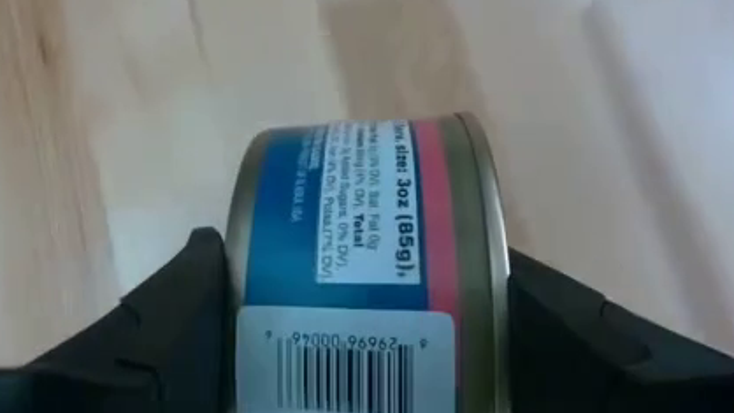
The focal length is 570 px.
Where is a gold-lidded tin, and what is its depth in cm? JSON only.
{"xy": [359, 148], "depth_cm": 9.9}
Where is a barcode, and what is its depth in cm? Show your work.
Position in the image: (336, 380)
Opposite edges: (276, 373), (413, 381)
Size in pixels = sqrt((413 - 276)^2 + (381 - 373)^2) = 137 px
True size ≈ 2.0 cm
Distance from the camera = focal length * true size / size in pixels = 570 * 2.0 / 137 = 8.3 cm
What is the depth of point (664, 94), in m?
0.196
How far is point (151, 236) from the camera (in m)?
0.187
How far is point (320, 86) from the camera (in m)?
0.196
